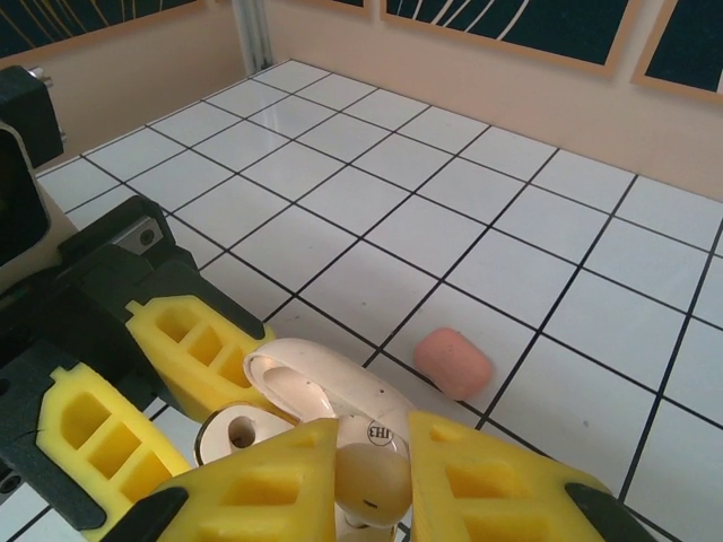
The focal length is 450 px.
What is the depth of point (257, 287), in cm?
43.1
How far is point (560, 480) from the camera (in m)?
0.06
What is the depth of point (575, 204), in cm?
50.8
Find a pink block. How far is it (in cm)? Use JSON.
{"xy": [445, 356], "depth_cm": 35.2}
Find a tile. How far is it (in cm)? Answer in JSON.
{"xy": [568, 417], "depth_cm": 33.5}
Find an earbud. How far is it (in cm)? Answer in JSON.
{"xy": [373, 474], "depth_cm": 9.1}
